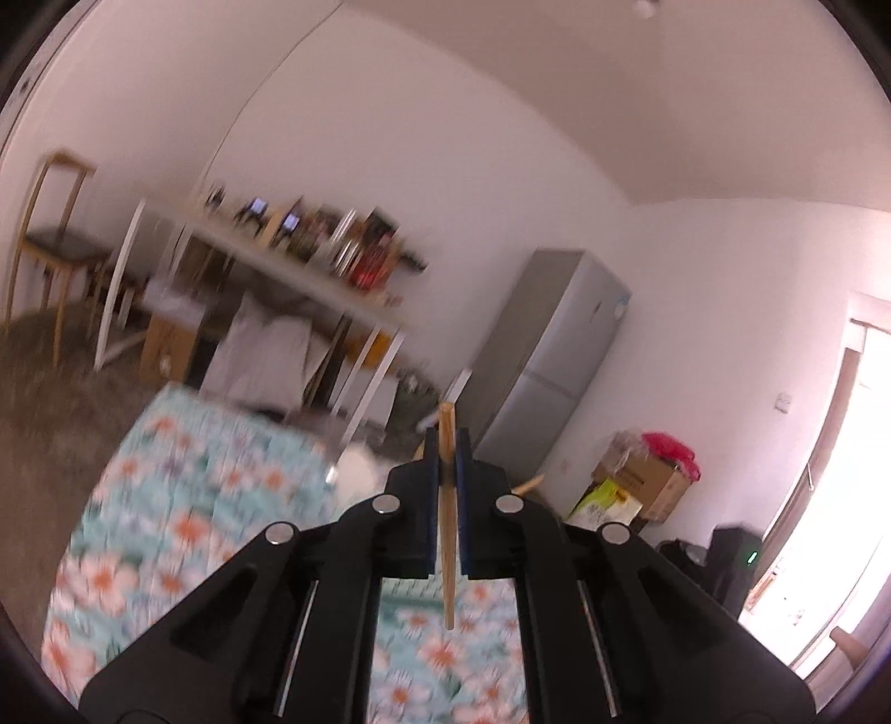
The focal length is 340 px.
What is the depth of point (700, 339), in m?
1.741
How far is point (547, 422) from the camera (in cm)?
228.5
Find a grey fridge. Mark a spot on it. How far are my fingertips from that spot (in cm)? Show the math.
Where the fingertips would meet: pixel (447, 443), depth: about 13.1 cm
Grey fridge: pixel (543, 353), depth: about 212.3 cm
Forward = object depth - fingertip depth = 212.3 - 13.1 = 199.2 cm
Right of the fingertips: about 60.7 cm
Down from the fingertips: about -4.2 cm
Straight-line distance = sqrt(forward^2 + right^2 + down^2) = sqrt(199.2^2 + 60.7^2 + (-4.2)^2) = 208.3 cm
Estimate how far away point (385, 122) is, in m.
2.025
